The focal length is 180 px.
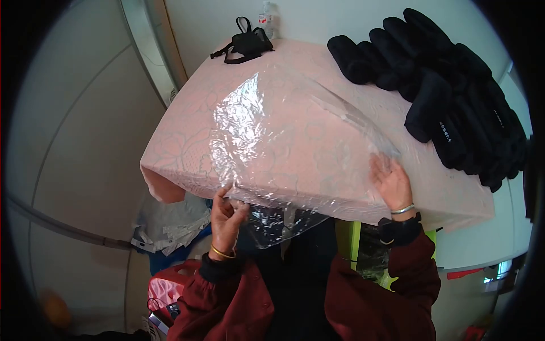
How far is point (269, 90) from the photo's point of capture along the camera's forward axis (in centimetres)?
49.2

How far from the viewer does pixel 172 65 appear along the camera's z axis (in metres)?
0.84

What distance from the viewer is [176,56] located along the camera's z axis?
2.542ft

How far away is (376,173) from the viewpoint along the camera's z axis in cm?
35.7

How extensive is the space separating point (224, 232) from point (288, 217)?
0.433 feet

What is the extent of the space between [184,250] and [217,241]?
2.566ft

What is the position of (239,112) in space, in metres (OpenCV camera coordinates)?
(-0.056, -0.116, 0.288)

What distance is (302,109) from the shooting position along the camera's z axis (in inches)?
18.19

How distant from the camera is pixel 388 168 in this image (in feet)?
1.10

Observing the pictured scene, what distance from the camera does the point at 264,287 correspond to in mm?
292

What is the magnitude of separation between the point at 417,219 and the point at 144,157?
69.8 cm

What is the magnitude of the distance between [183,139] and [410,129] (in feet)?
2.32

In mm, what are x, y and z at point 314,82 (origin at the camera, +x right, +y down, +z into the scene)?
(147, -325, 516)

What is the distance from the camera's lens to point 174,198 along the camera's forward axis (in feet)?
1.83

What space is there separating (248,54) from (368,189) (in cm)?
64.3

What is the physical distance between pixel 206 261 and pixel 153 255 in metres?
0.88

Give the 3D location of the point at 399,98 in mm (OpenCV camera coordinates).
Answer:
(542, -338, 532)

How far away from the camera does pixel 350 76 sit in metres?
0.50
